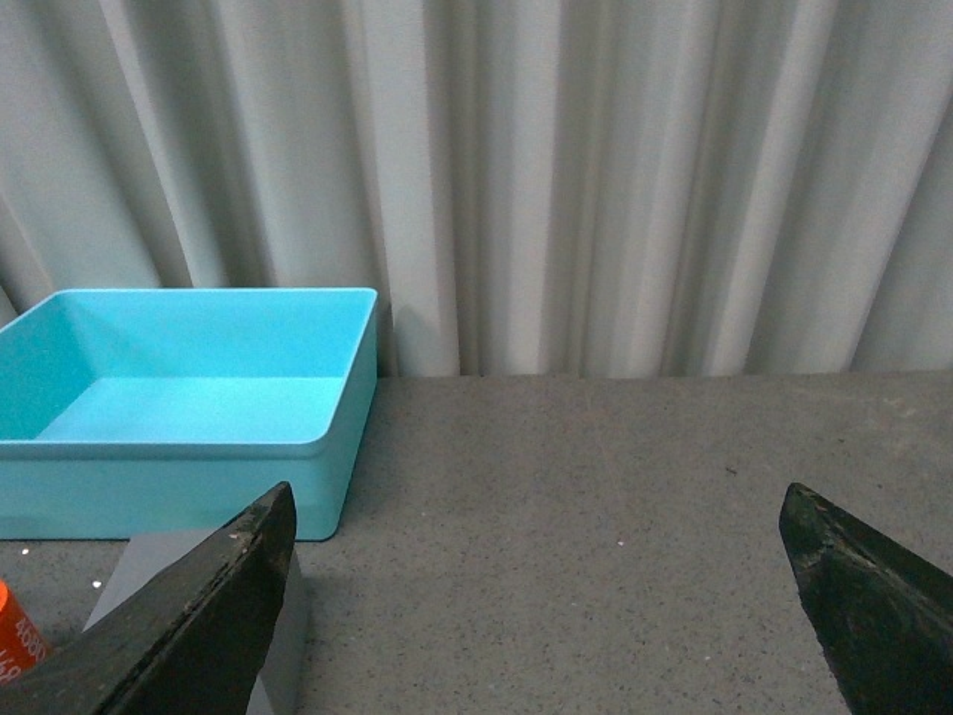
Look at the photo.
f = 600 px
Ignoring sideways offset, the orange cylinder is ahead of the fingertips along the approach axis by 0.121 meters.
In this image, the orange cylinder sits on the gripper's left.
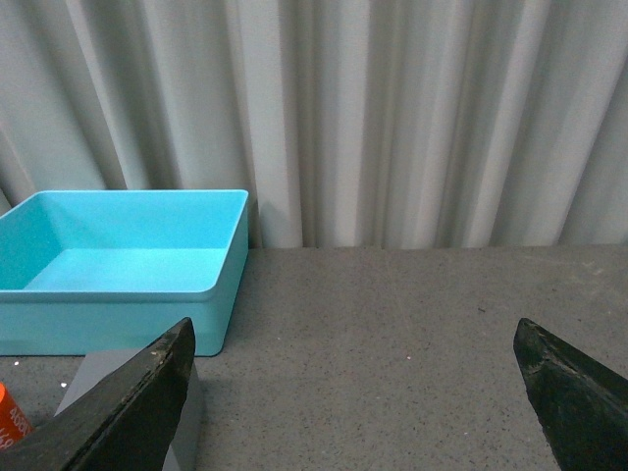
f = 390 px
Ignoring sideways offset, the orange cylinder is ahead of the fingertips along the approach axis by 0.121 meters.
In this image, the orange cylinder sits on the gripper's left.
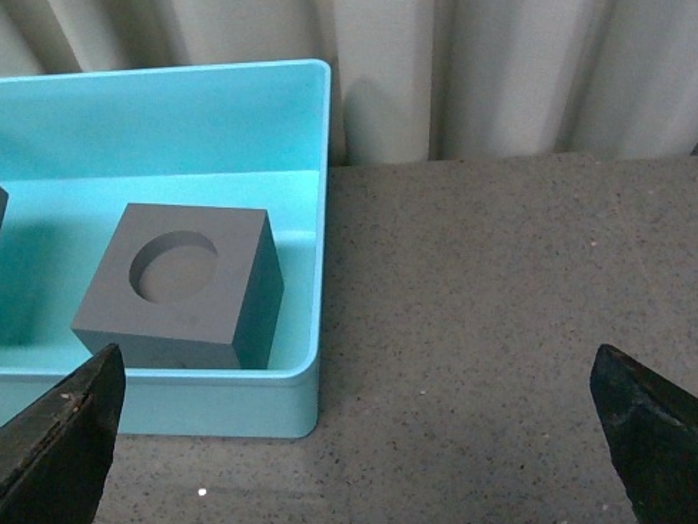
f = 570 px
Ignoring sideways offset, the box at [77, 146] is ahead of the fingertips along the approach axis by 0.364 meters.
In this image, the box at [77, 146] sits on the gripper's left.
